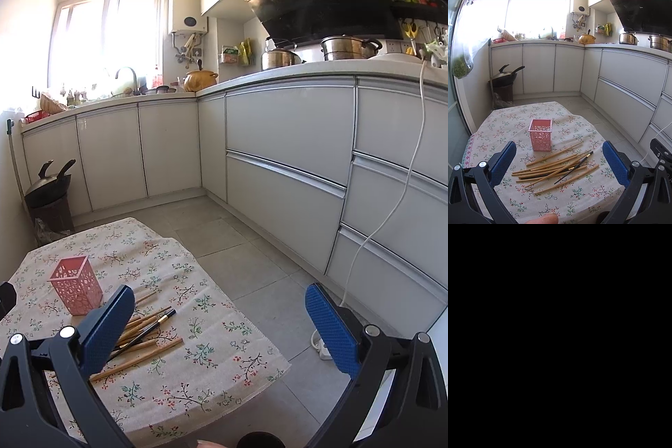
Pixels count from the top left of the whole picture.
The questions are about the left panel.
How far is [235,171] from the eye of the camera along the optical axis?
3.544 feet

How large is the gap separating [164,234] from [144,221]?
22.8 centimetres

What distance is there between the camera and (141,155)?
1246mm

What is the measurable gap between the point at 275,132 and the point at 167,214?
34.86 inches

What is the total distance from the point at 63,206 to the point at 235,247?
0.979 meters

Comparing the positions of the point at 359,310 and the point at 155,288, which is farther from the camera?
the point at 359,310

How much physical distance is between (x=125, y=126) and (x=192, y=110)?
17.83 inches

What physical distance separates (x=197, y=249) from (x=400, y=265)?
83.8 cm

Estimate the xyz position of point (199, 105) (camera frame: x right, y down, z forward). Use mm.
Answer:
(-160, -788, 1246)

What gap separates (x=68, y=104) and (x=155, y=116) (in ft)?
3.085

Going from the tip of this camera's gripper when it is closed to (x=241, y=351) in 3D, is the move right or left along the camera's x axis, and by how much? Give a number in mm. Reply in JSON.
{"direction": "right", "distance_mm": 28}

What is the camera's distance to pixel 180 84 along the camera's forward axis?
143.5cm

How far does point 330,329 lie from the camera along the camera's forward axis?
7.8cm

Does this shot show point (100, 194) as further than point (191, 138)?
No

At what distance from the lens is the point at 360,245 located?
1.611 feet

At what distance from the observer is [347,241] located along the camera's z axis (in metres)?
0.567

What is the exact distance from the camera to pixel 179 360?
0.273 metres

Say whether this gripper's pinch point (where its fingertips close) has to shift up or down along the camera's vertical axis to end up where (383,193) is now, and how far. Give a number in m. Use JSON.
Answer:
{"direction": "up", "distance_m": 0.117}

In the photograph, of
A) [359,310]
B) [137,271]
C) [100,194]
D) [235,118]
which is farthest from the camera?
[100,194]

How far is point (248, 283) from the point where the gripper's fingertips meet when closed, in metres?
0.702

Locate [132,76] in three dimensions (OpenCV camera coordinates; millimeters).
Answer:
(-718, -1167, 1260)

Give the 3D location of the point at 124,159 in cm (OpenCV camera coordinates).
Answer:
(-63.4, -41.6, 119.9)

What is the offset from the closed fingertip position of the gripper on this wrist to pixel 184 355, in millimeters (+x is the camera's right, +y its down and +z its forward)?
(-60, 167, 154)

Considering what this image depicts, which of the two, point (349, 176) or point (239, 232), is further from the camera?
point (239, 232)

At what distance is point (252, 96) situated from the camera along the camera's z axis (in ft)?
2.553

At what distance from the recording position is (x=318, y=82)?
19.09 inches

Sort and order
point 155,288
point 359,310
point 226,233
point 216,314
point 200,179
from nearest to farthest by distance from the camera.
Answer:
1. point 216,314
2. point 155,288
3. point 359,310
4. point 226,233
5. point 200,179
